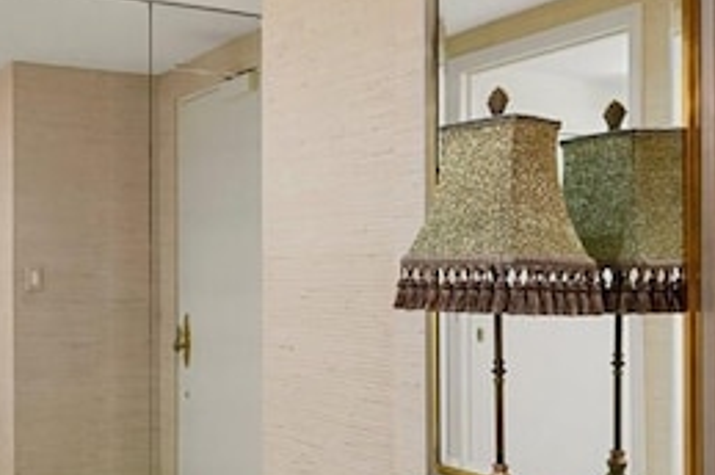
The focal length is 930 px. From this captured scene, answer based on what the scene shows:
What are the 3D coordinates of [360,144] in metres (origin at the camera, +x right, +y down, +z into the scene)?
(-0.01, -0.21, 2.25)

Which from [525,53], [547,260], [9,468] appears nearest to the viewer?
[547,260]

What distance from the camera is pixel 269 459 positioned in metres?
2.51

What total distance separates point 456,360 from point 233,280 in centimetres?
203

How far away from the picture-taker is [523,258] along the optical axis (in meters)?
1.49

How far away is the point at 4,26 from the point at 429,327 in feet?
7.47

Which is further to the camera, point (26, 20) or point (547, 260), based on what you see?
point (26, 20)

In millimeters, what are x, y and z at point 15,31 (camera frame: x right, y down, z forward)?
(-1324, -801, 3462)

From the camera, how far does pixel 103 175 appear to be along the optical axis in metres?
3.75

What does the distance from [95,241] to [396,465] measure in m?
2.05

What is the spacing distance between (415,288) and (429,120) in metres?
0.57

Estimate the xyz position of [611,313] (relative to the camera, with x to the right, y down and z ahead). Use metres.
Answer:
(0.39, 0.13, 1.58)

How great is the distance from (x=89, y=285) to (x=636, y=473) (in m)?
2.60

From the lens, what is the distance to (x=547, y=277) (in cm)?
151

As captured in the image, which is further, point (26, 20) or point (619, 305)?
point (26, 20)

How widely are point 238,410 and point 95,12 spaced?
1.73 m

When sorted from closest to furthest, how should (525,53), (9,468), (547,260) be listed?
(547,260) < (525,53) < (9,468)

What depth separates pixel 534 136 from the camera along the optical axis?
156 centimetres

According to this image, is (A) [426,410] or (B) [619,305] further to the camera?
(A) [426,410]

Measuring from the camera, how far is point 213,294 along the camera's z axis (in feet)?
12.8

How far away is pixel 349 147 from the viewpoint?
228 cm

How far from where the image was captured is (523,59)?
1864 millimetres

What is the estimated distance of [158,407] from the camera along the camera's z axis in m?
3.83
